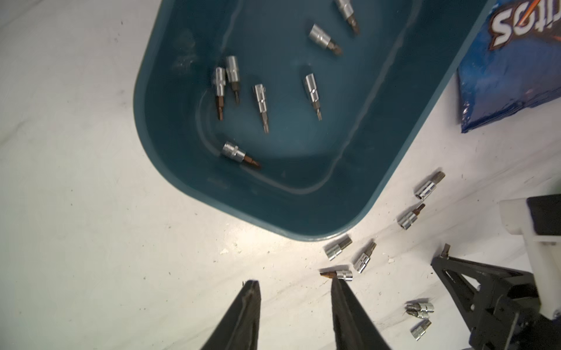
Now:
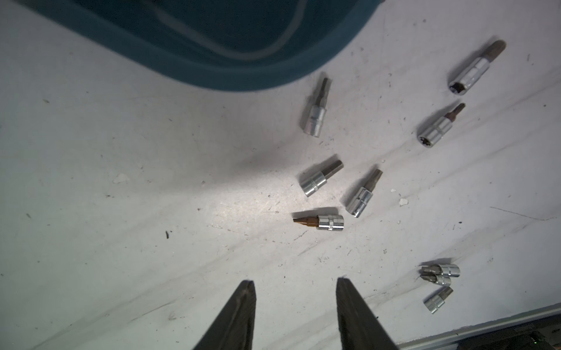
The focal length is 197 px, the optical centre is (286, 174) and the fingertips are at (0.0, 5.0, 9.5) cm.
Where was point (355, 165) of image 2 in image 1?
[359, 239]
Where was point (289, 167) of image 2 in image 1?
[318, 242]
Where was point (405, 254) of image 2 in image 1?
[394, 295]
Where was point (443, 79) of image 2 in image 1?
[410, 191]
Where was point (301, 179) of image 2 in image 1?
[326, 249]
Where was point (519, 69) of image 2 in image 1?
[458, 182]
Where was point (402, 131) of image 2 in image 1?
[388, 219]
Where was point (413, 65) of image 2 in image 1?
[392, 185]
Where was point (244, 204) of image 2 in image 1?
[290, 264]
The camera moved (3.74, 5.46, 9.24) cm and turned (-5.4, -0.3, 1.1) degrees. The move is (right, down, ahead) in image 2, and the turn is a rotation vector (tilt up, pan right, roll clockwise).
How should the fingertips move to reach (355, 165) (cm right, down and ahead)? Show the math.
Match in image 1: (359, 239)
Lens distortion: small, but non-square pixels can throw off triangulation
Depth by eye: about 14.5 cm
Right of the camera = (x - centre x) * depth / focal length = (355 - 286) * 14.5 / 197 = 5.1 cm
Down from the camera = (y - centre y) * depth / focal length = (165 - 174) * 14.5 / 197 = -0.7 cm
From the fingertips = (right, down, depth) - fingertips = (5.1, -0.7, 14.5) - (0.0, 5.0, 9.5) = (5.1, -5.7, 5.0) cm
Between the fingers? no
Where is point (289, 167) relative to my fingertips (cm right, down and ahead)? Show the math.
Match in image 1: (318, 242)
Lens distortion: small, but non-square pixels can throw off triangulation
Depth by eye: about 13.6 cm
Right of the camera = (x - centre x) * depth / focal length = (289 - 286) * 13.6 / 197 = 0.2 cm
Down from the camera = (y - centre y) * depth / focal length = (167 - 174) * 13.6 / 197 = -0.5 cm
From the fingertips = (right, down, depth) - fingertips = (0.2, -0.5, 13.6) - (0.0, 5.0, 9.5) = (0.2, -5.5, 4.1) cm
Between the fingers? no
